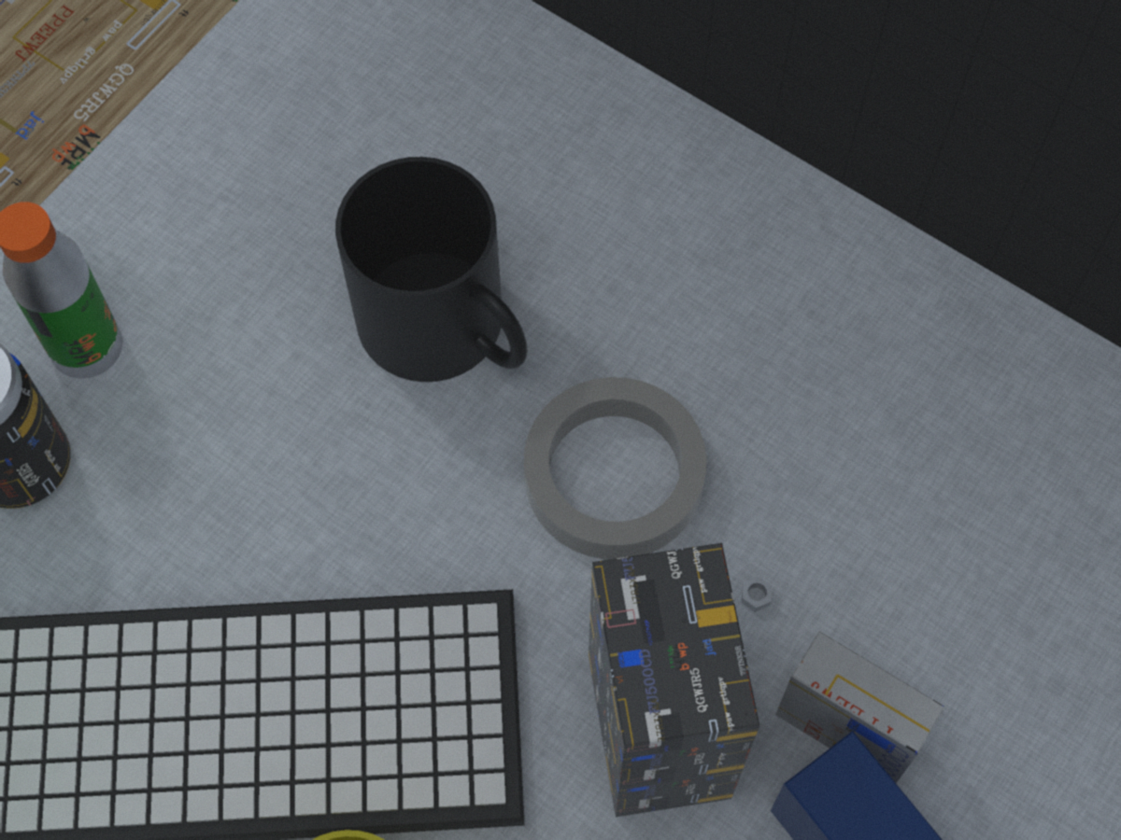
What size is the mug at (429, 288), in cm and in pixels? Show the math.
Actual size: about 13.5 cm
Edge pixels: (398, 158), (451, 377)
Apparent size = sqrt((451 - 398)^2 + (377 - 158)^2) = 225 px
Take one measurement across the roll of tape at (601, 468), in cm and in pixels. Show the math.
Actual size: about 10.3 cm
Edge pixels: (524, 468), (705, 468)
Apparent size = 705 - 524 = 181 px
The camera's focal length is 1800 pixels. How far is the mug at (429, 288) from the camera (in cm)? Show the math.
Depth = focal length * actual size / apparent size = 1800 * 13.5 / 225 = 108.0 cm
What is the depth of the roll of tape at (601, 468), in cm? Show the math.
Depth = focal length * actual size / apparent size = 1800 * 10.3 / 181 = 102.4 cm
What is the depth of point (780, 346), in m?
1.08
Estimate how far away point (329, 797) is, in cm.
95.5
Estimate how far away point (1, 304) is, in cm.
109.3
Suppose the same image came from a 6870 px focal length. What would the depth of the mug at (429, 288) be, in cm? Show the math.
Depth = focal length * actual size / apparent size = 6870 * 13.5 / 225 = 412.2 cm
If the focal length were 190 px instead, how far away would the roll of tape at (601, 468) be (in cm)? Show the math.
Depth = focal length * actual size / apparent size = 190 * 10.3 / 181 = 10.8 cm
